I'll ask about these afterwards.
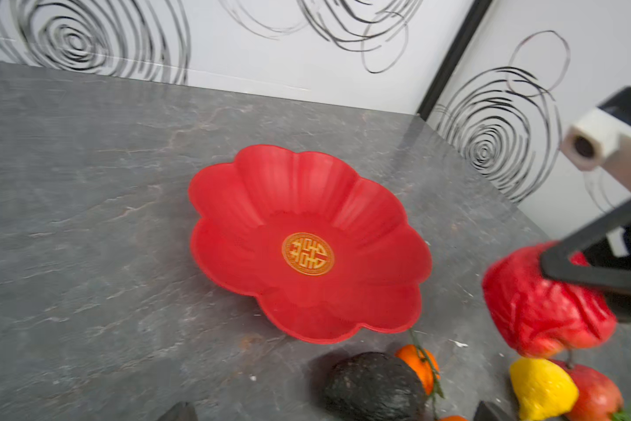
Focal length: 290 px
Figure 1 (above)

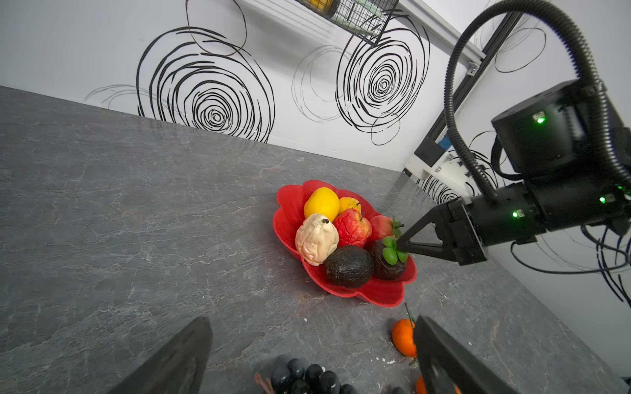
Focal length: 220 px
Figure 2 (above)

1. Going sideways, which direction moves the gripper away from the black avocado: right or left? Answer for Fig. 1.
left
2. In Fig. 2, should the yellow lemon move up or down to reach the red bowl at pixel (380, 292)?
down
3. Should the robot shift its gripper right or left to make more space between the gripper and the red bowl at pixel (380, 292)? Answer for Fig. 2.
left
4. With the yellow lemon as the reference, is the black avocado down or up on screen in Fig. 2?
down
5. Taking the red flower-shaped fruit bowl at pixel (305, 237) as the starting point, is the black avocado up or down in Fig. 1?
down
